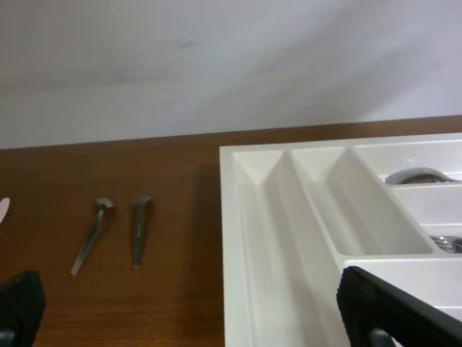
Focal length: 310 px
Q1. How should the gripper move laterally to back off from the silver metal fork at pixel 452,244: to the right or to the left?
A1. Left

Q2. Quick one: left or right to line the gripper up with the long shiny metal handle at pixel 89,241?
A2. Left

Q3. Would moving the gripper ahead by 10 cm leave its fingertips short of the silver metal fork at pixel 452,244? Yes or no?
A3. Yes

Q4. Determine whether a 9.4 cm forward translation of the gripper leaves the fingertips short of the point level with the long shiny metal handle at pixel 89,241. Yes or no?
A4. Yes

